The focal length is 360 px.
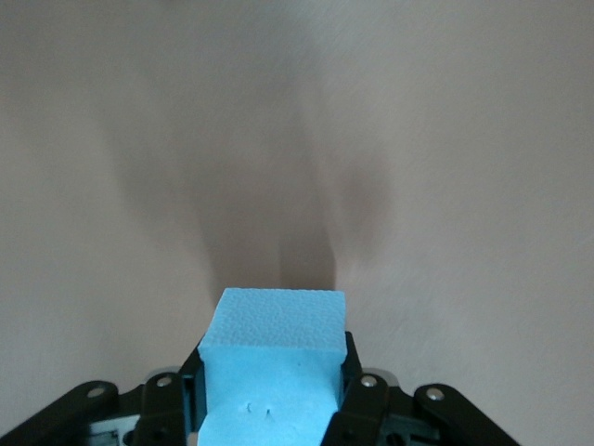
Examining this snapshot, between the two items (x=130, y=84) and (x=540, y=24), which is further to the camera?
(x=130, y=84)

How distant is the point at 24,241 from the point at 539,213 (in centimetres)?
29.0

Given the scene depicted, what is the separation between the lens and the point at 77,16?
0.609ft

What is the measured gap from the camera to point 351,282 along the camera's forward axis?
19.9cm

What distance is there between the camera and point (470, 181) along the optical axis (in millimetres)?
181

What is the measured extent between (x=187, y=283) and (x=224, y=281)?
23mm

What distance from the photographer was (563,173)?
0.176 meters

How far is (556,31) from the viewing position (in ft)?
0.540

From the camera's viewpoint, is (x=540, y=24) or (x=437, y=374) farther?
(x=437, y=374)

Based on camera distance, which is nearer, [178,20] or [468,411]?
[468,411]

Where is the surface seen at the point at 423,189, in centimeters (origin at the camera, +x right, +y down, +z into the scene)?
(6.4, -2.0, 18.5)

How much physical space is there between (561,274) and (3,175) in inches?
12.37

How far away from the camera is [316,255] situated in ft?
0.649

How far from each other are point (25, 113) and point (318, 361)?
20.8cm

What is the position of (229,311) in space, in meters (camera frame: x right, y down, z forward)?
(-0.028, 0.034, 0.145)

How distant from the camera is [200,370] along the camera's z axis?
0.415ft

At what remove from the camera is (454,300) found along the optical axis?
194 millimetres
